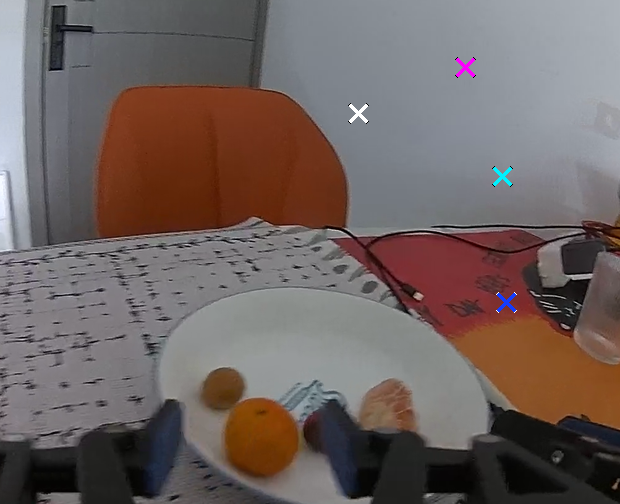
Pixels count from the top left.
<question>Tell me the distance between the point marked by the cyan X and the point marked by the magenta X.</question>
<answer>approx. 0.257 m</answer>
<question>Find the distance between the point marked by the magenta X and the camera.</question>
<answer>approx. 0.920 m</answer>
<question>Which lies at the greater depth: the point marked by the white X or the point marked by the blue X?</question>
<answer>the point marked by the white X</answer>
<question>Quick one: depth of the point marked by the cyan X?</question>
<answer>approx. 0.883 m</answer>
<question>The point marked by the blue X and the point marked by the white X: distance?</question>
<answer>approx. 0.880 m</answer>
